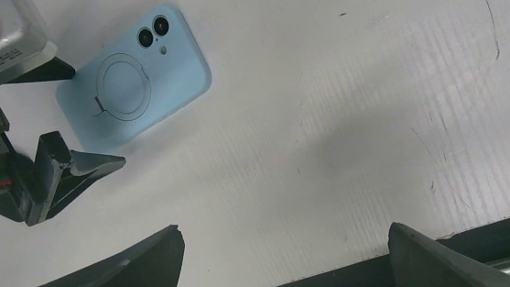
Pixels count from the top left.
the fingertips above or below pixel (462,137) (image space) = below
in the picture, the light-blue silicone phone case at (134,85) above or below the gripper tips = above
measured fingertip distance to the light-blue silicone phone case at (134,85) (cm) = 23.0
